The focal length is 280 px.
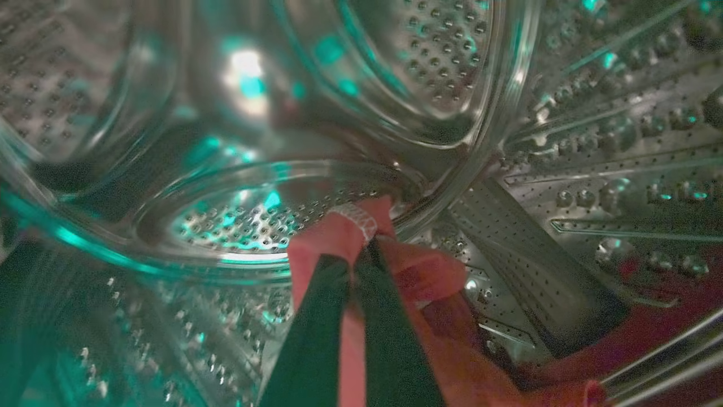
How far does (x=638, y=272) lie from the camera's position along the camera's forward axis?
17.7 centimetres

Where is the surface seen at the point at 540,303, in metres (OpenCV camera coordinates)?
(0.138, 0.083, 0.208)

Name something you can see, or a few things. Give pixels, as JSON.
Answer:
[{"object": "raised paddle", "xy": [526, 254]}, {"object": "clothes", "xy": [330, 240]}]

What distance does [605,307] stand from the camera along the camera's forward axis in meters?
0.183

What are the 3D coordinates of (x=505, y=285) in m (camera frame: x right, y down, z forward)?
(0.125, 0.078, 0.236)

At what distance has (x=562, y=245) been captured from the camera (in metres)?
0.217

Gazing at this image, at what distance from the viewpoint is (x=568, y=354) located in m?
0.191

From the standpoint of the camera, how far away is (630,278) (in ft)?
0.593

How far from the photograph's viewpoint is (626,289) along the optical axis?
182 millimetres

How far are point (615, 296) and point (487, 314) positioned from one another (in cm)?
9.9

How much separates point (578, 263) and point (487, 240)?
0.068 meters

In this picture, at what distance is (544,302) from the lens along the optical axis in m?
0.205

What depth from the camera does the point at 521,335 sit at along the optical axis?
0.222 metres
